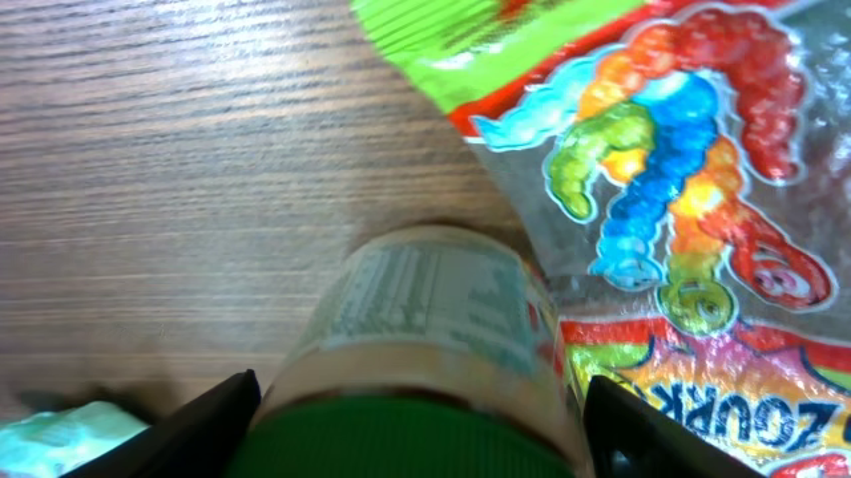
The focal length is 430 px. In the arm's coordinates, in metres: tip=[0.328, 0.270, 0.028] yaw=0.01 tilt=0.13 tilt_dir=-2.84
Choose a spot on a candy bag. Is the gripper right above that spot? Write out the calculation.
Candy bag: at (648, 114)
Spot straight below the gripper: (439, 293)
Error right in the image ≈ 0.038 m
Error up in the image ≈ 0.060 m
Image right, in the arm's axes = (cos(yaw), sin(yaw)) = (cos(0.01), sin(0.01)) = (1.000, 0.010)
Image up, in the arm's axes = (-sin(yaw), cos(yaw)) = (-0.010, 1.000)
Move = error right * image right + error up * image up = 0.038 * (1.000, 0.010) + 0.060 * (-0.010, 1.000) = (0.037, 0.060) m
Goal = tip + move = (0.328, 0.270) + (0.037, 0.060) = (0.365, 0.330) m
Distance to move = sqrt(0.037^2 + 0.060^2) = 0.070 m
Lined up (within 0.02 m)? 0.070 >= 0.02, so no
